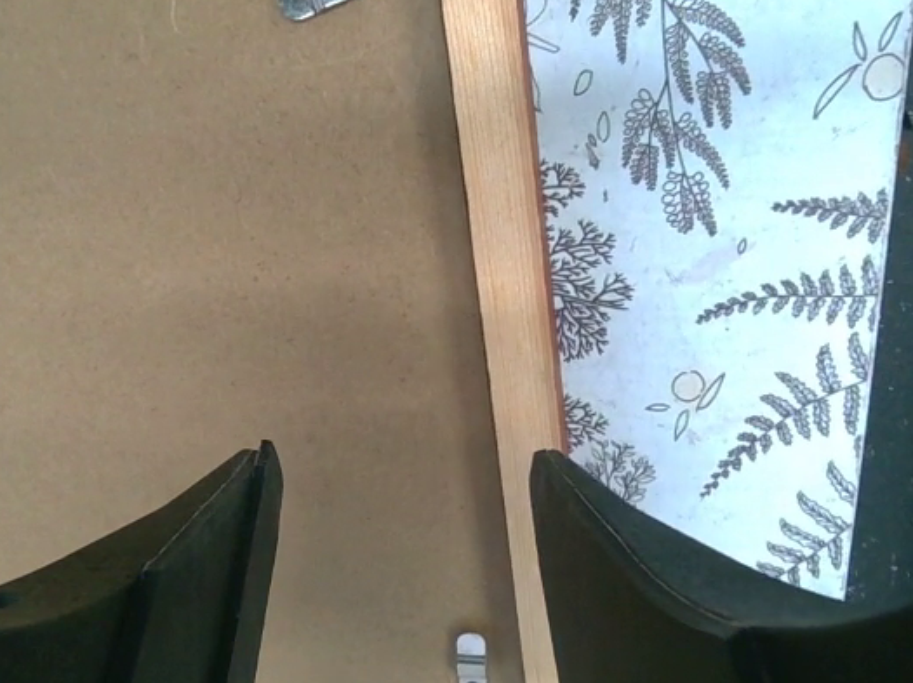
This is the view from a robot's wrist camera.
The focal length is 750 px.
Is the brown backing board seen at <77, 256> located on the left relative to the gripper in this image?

yes

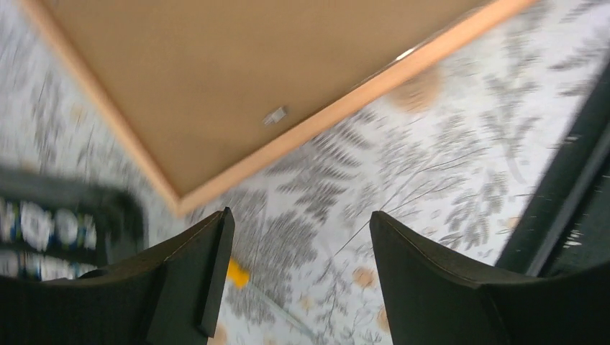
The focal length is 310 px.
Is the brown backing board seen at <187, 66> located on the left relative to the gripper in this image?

yes

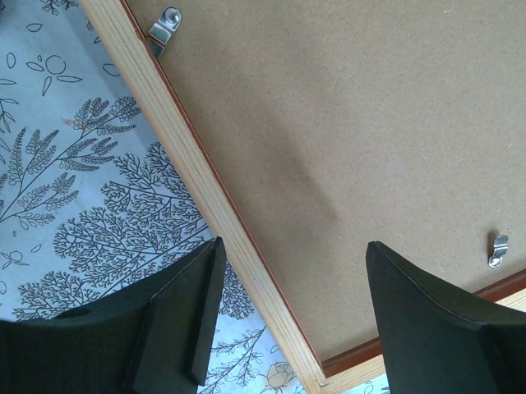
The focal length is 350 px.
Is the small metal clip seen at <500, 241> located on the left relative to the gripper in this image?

no

